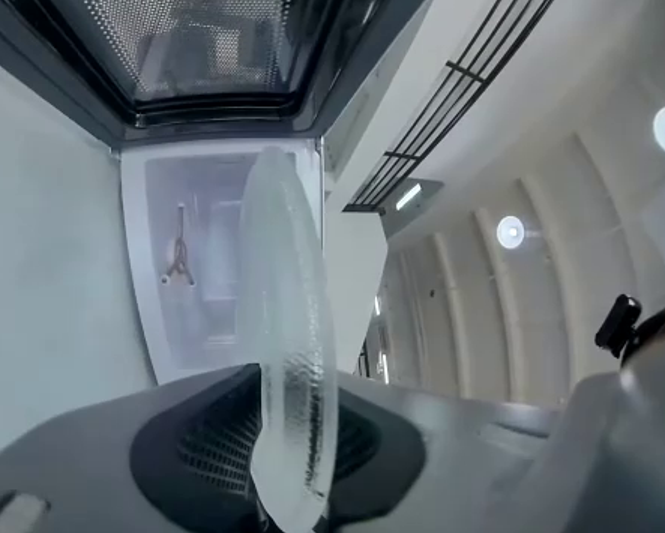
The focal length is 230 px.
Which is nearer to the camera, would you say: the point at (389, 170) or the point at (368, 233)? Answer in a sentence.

Between the point at (389, 170) and the point at (368, 233), the lens is nearest to the point at (389, 170).

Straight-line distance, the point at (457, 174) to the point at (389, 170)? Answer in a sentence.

From the point at (457, 174) to the point at (389, 170) it is 1.09 m.

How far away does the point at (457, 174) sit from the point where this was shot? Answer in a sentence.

The depth at the point at (457, 174) is 3.17 m.

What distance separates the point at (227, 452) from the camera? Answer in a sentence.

The range from the camera to the point at (227, 452) is 0.07 m.

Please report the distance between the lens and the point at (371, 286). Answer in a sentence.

The camera sees the point at (371, 286) at a depth of 3.43 m.

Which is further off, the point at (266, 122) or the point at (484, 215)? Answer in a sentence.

Between the point at (484, 215) and the point at (266, 122), the one that lies farther from the camera is the point at (484, 215).

